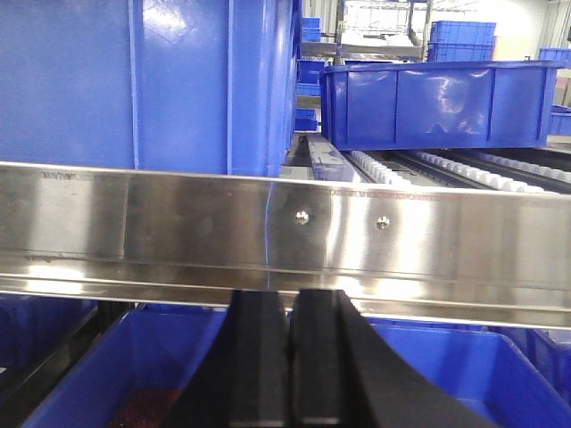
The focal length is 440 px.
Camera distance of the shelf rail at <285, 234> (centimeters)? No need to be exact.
Approximately 32 centimeters.

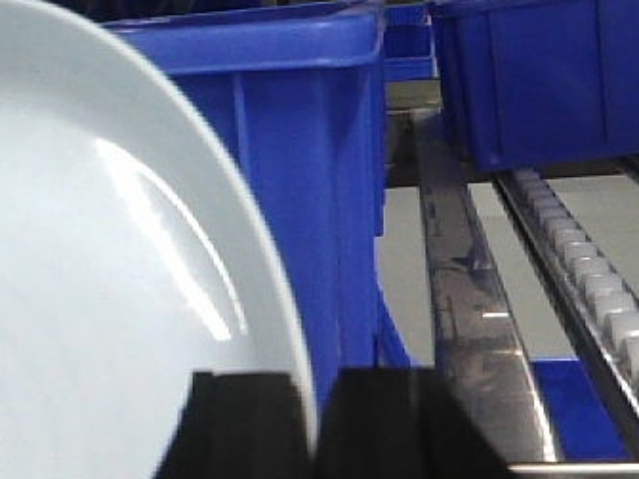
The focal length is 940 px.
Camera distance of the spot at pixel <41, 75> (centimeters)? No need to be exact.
Approximately 16 centimeters.

